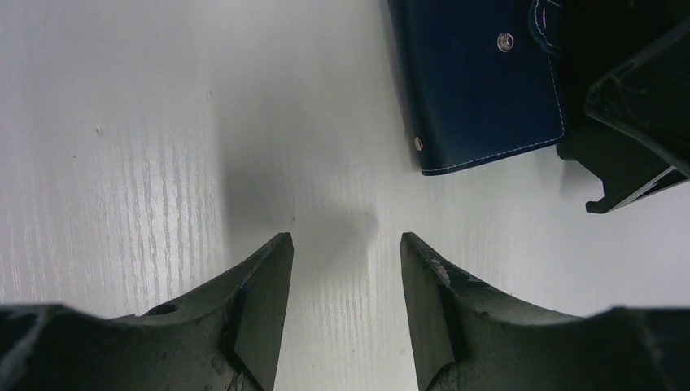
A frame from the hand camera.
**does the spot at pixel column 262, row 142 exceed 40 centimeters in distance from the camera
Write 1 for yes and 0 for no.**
0

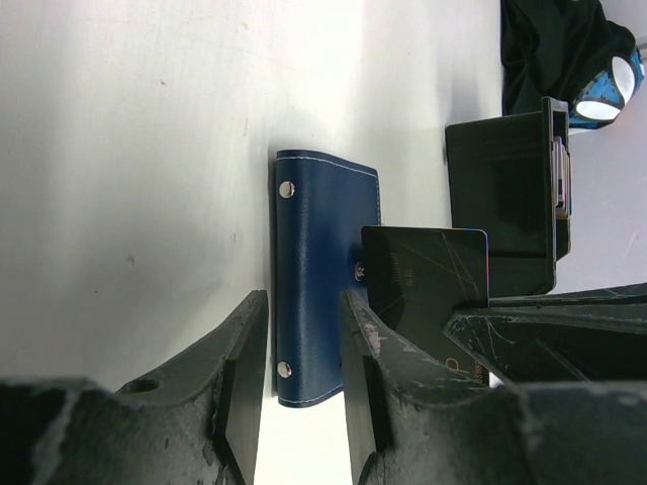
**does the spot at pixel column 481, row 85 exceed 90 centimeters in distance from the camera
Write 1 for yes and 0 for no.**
0

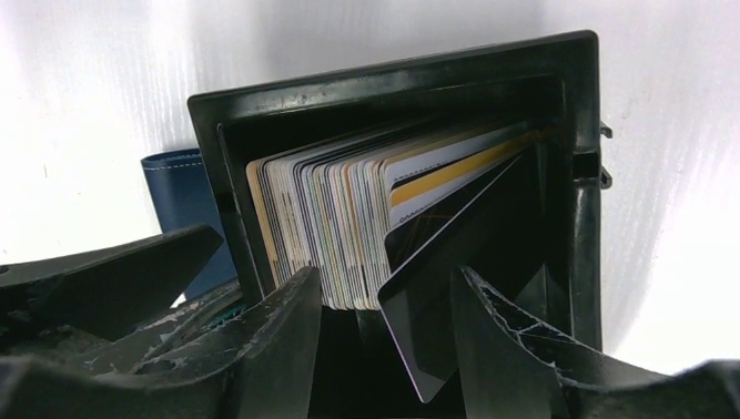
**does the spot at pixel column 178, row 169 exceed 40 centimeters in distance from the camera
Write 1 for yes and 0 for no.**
0

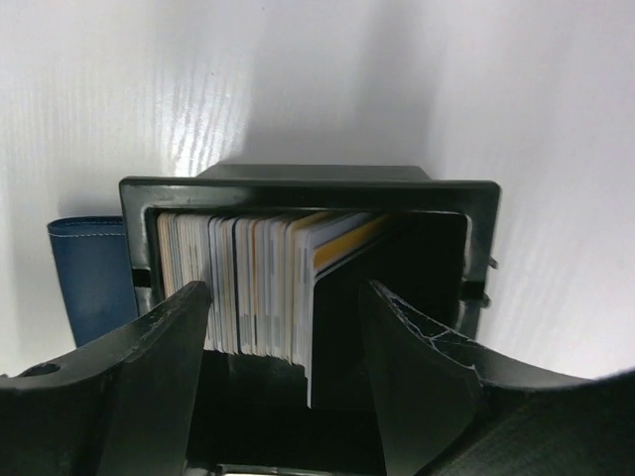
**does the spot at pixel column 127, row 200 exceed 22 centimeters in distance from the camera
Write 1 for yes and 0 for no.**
0

